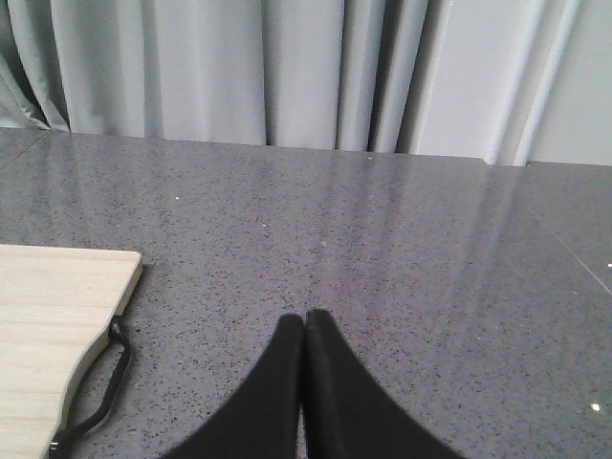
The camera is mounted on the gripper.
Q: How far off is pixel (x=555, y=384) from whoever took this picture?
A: 35.8 centimeters
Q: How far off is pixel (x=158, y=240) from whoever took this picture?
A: 48.0 centimeters
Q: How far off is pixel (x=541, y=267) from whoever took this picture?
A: 49.8 centimeters
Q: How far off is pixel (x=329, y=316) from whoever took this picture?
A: 10.8 centimeters
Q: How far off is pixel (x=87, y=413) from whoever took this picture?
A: 30.2 centimeters
